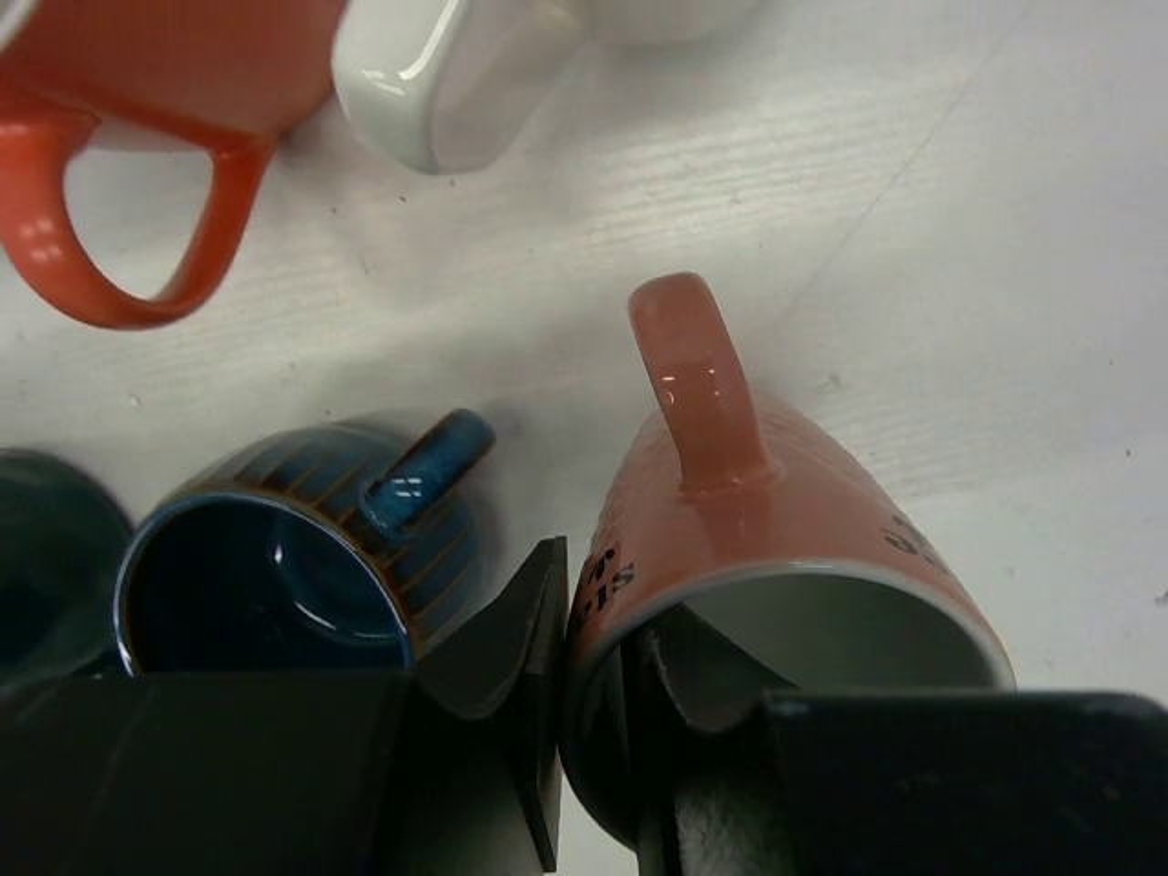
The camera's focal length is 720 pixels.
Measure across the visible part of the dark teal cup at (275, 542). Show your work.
True size ≈ 8.4 cm
Edge pixels: (132, 545), (481, 538)
Apparent size = √((481 − 132)² + (545 − 538)²) = 349 px
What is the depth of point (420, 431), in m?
0.216
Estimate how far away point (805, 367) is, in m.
0.200
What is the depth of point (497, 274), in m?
0.202
